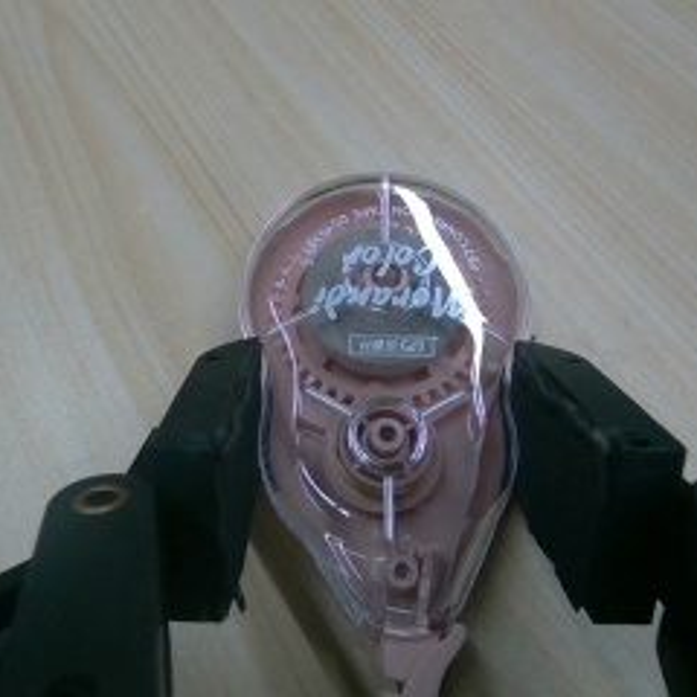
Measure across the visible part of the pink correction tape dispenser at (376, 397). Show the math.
Physical size ~ 6.8 cm
Opposite edges: (364, 628), (389, 179)
Size in pixels = sqrt((389 - 364)**2 + (628 - 179)**2) = 450 px
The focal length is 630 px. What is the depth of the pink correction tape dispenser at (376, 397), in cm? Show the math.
Depth = focal length * physical size / size in pixels = 630 * 6.8 / 450 = 9.5 cm
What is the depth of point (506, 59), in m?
0.16
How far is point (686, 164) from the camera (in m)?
0.15
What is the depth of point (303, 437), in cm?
8.7
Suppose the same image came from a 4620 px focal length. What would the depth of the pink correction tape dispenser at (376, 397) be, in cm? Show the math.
Depth = focal length * physical size / size in pixels = 4620 * 6.8 / 450 = 69.8 cm
